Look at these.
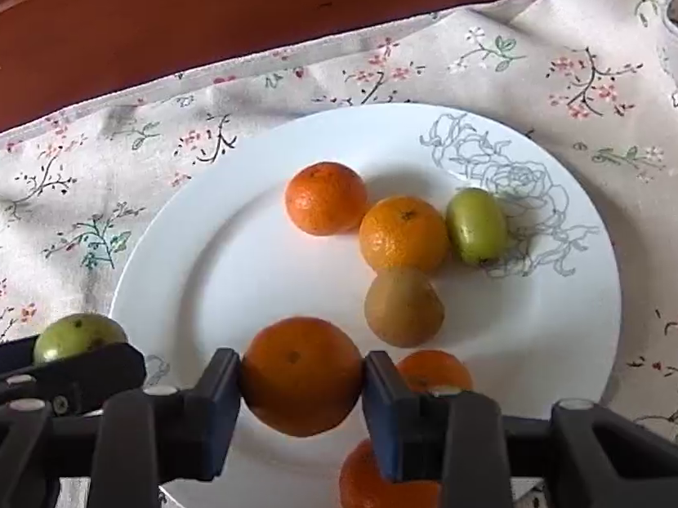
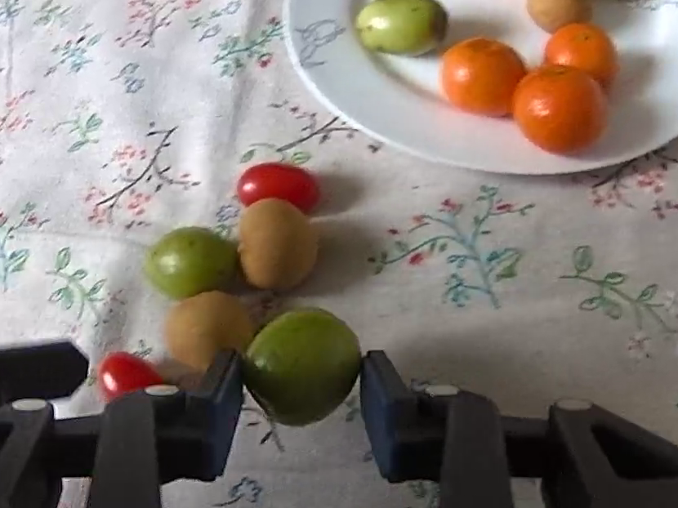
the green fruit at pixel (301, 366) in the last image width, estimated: 1.1 in
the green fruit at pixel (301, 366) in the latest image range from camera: 5.2 in
